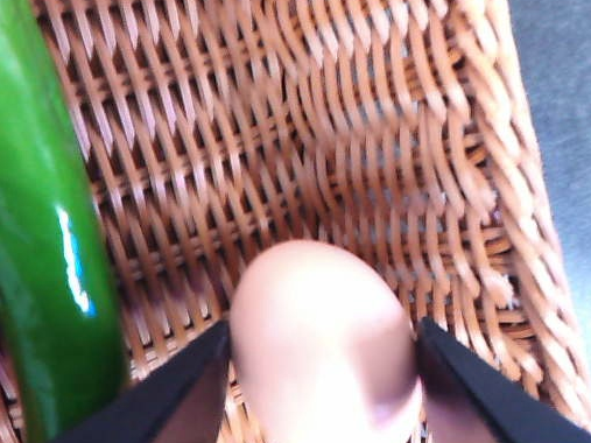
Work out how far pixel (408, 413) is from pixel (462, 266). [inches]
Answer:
1.4 inches
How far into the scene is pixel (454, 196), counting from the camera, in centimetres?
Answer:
12.3 centimetres
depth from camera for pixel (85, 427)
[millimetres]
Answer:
83 millimetres
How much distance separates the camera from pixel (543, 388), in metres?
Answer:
0.130 metres
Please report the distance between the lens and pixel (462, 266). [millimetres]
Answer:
127 millimetres
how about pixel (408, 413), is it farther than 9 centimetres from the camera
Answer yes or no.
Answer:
yes
